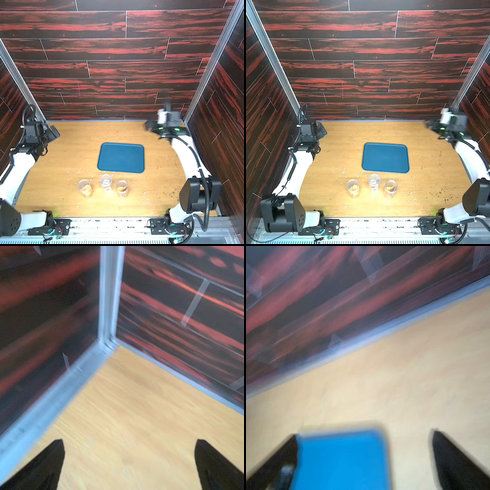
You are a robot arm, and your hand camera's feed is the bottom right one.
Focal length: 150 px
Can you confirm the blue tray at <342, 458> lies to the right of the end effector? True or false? False.
